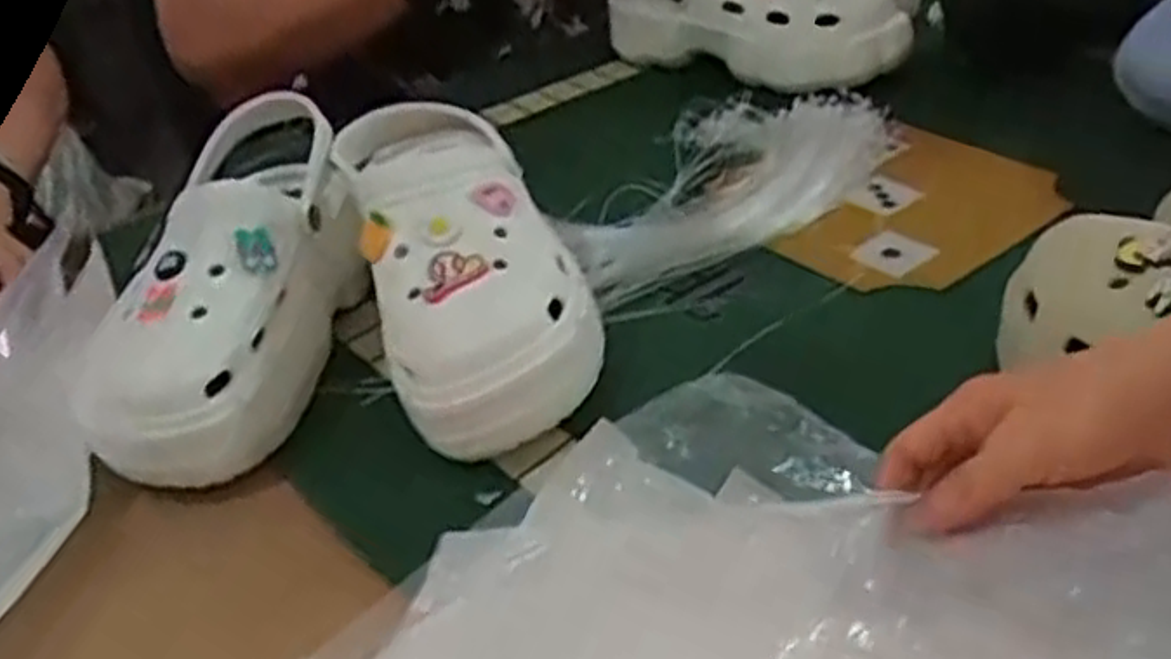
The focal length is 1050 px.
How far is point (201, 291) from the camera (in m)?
0.561
